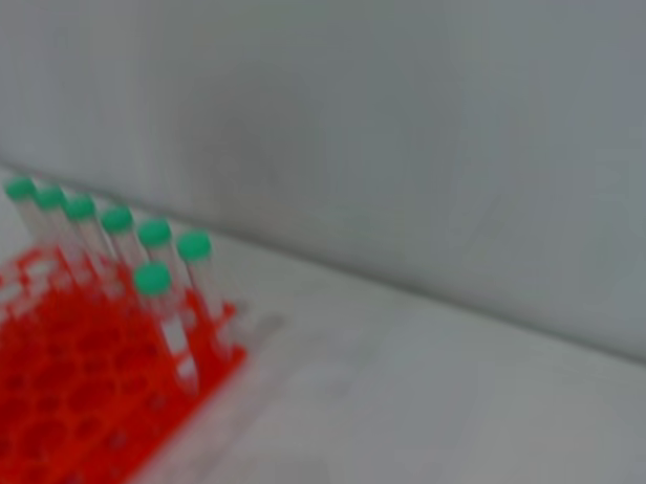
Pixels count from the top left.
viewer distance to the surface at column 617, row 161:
39.9 cm
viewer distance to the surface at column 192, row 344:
44.0 cm
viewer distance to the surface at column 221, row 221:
64.4 cm
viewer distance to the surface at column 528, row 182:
44.1 cm
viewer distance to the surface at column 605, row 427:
41.4 cm
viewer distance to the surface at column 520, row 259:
48.2 cm
